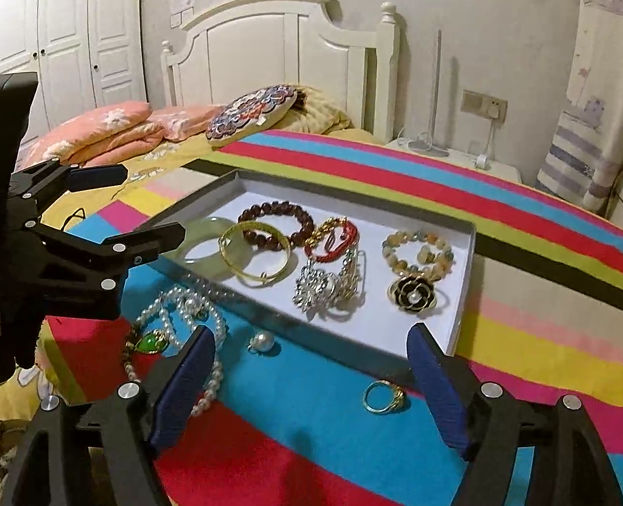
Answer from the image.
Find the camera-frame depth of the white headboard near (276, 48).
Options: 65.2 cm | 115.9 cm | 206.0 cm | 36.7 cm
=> 115.9 cm
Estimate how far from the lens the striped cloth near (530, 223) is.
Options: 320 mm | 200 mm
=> 320 mm
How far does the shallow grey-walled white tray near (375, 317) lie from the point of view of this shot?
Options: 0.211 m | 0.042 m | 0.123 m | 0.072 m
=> 0.211 m
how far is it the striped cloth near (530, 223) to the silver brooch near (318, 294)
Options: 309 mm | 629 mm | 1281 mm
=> 309 mm
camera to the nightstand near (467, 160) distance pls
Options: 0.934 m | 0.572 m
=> 0.934 m
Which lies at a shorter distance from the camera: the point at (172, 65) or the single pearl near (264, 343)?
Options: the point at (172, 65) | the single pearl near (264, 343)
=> the single pearl near (264, 343)
